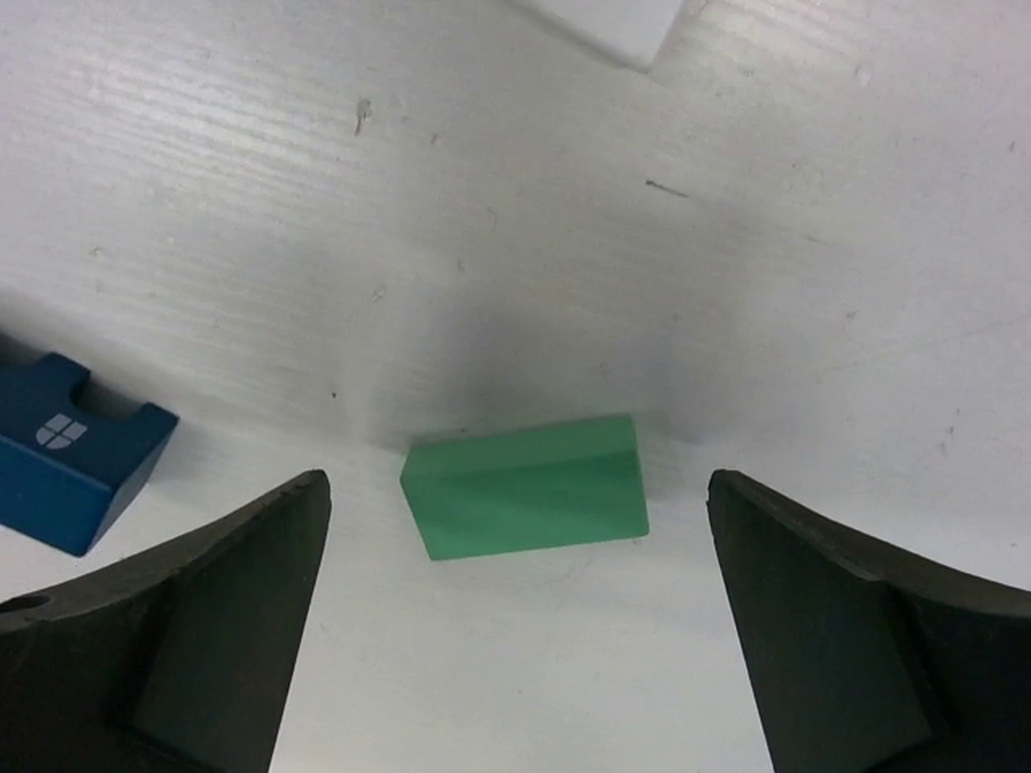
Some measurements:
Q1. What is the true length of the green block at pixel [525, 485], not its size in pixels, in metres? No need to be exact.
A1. 0.06 m

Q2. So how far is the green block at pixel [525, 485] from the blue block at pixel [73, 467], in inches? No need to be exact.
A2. 4 in

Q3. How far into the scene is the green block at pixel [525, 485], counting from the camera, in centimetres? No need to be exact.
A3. 15 cm

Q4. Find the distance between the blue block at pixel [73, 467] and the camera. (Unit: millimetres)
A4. 140 mm

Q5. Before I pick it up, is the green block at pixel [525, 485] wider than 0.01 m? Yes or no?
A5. yes

